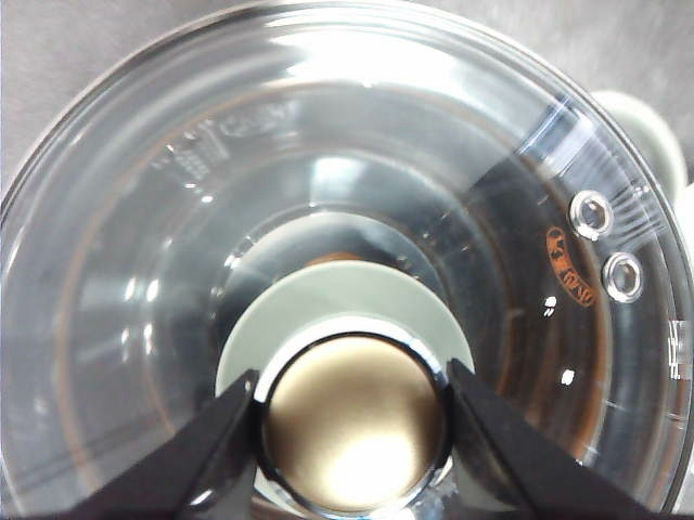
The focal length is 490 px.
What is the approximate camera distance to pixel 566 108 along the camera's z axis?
0.177m

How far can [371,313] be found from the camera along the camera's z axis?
12.3 cm

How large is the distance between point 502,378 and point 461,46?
0.559 feet

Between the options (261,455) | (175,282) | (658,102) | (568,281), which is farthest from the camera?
(658,102)

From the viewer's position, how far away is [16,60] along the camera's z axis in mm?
294

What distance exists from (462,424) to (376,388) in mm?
21

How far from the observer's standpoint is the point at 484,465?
0.276 ft

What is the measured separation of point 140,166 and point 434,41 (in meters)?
0.117

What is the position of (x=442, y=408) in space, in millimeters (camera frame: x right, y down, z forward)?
(18, 32, 107)

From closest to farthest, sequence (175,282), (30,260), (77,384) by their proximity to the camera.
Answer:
(30,260), (77,384), (175,282)

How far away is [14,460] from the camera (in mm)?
161

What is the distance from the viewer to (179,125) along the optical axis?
0.183 meters

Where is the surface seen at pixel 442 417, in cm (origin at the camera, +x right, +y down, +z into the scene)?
(1.8, 3.4, 10.6)

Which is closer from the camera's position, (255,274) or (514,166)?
(514,166)

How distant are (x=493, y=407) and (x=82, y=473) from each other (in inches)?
6.10

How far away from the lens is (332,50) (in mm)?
175

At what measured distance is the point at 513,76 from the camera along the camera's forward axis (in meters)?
0.174

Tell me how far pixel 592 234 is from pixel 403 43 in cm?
10.0

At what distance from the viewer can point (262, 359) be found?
0.127 m

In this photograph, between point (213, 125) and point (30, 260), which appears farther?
point (213, 125)

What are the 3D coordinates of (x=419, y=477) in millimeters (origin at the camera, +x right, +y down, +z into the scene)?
(13, 48, 109)

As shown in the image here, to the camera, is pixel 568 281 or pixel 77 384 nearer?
pixel 77 384

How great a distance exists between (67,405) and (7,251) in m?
0.061
